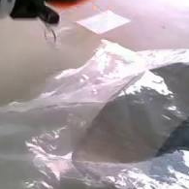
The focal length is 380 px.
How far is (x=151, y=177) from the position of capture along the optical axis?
232 mm

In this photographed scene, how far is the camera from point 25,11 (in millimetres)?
377

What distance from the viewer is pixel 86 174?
10.25 inches

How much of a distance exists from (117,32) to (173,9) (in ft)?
0.377

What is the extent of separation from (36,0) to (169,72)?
160 millimetres

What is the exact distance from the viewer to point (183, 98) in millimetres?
273

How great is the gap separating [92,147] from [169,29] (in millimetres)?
269

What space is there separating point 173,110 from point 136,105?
2.7 cm

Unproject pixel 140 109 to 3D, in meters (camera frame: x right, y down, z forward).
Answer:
(0.033, 0.011, 0.275)

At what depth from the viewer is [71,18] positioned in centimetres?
52.9

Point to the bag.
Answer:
(57,124)

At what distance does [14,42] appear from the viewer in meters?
0.484

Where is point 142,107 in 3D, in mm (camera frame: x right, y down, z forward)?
(34, 10, 275)

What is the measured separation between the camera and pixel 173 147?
24.6 centimetres

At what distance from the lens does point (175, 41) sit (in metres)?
0.466
